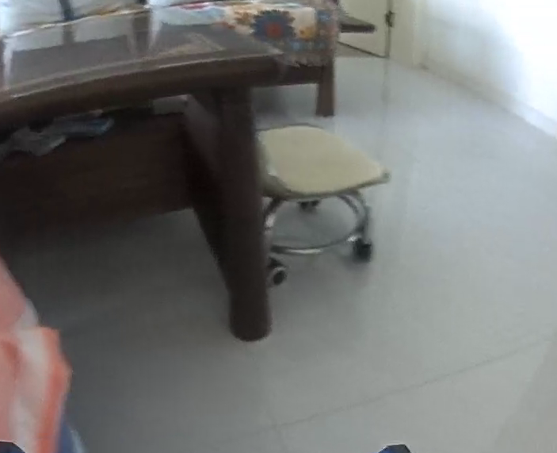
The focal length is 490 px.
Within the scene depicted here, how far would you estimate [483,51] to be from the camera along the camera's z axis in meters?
2.200

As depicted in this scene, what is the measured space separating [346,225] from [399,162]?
482mm

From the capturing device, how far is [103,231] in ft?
3.676

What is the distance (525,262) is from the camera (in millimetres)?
1114

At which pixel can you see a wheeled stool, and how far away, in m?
(318,190), 0.870 m

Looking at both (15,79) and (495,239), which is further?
(495,239)

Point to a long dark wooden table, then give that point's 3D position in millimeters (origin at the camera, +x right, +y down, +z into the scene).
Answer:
[84, 86], at (-225, -176, 545)

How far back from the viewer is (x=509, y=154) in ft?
5.526

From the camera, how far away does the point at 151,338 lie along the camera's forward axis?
832 mm

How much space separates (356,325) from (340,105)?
1.292 metres

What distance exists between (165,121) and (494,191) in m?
1.011

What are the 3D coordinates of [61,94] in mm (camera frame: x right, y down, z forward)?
(-251, -167, 534)

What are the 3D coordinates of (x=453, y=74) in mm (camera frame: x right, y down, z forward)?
(953, -839, 2444)

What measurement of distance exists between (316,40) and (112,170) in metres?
0.978

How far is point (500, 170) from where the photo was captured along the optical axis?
1554 millimetres

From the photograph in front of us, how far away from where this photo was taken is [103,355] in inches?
31.13

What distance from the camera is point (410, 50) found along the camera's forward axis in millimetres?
2688

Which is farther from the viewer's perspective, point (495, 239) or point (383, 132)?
point (383, 132)

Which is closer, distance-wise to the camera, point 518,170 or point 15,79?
point 15,79
